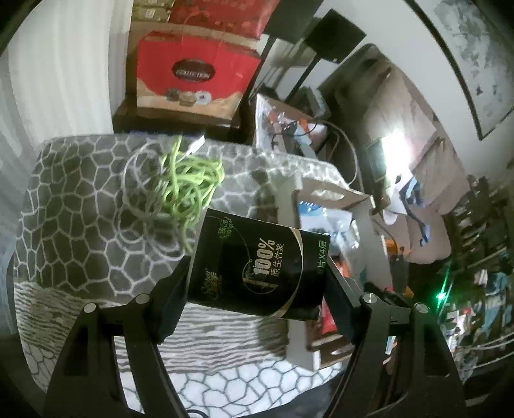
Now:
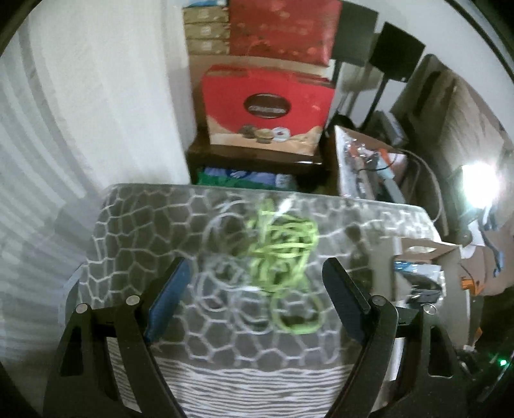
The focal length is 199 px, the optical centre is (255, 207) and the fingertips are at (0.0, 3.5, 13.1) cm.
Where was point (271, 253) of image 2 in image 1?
[179, 182]
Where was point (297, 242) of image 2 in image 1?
[204, 175]
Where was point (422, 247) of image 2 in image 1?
[329, 191]
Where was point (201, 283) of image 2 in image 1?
[119, 216]
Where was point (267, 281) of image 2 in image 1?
[176, 210]
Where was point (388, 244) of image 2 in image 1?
[291, 182]
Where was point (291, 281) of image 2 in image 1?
[199, 211]
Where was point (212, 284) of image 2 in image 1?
[129, 218]
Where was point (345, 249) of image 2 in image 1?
[251, 189]
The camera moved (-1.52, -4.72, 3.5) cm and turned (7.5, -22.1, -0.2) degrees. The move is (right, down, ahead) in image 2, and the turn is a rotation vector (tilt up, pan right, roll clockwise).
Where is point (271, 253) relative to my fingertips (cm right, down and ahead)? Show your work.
Match in image 1: (179, 182)
Lens distortion: small
With the camera's turn undone = (179, 182) rotated by (-7.5, 22.1, 0.2) degrees = (260, 209)
Disparity in y = 209 − 253 = -44 px
Pixels from centre = 209 − 207 = 2 px
Depth = (focal length × move down − pixels from centre × move ahead) ÷ disparity = (199 × (-4.72) − 2 × 3.5) ÷ (-44) = (-939.28 − 7) ÷ (-44) = -946.28 ÷ (-44) = 21.5 cm
Right of the camera = (x − centre x) × depth ÷ focal length = (271 − 255) × 21.5 ÷ 199 = 1.7 cm
Down from the camera = (y − centre y) × depth ÷ focal length = (253 − 207) × 21.5 ÷ 199 = 5.0 cm
From the fingertips = (right, down, depth) − fingertips = (1.7, 5.0, 21.5) − (0.0, 3.5, 13.1) = (1.7, 1.5, 8.4) cm
Between the fingers? no
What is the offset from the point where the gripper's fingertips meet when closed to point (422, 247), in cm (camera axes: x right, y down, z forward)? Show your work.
Match in image 1: (329, 191)
Lens distortion: too large to triangulate
Estimated depth ≈ 21.2 cm
Right of the camera ≈ 24.8 cm
Down from the camera ≈ 5.8 cm
From the fingertips = (right, down, depth) − fingertips = (24.8, 5.8, 21.2) − (0.0, 3.5, 13.1) = (24.8, 2.3, 8.1) cm
Between the fingers? no
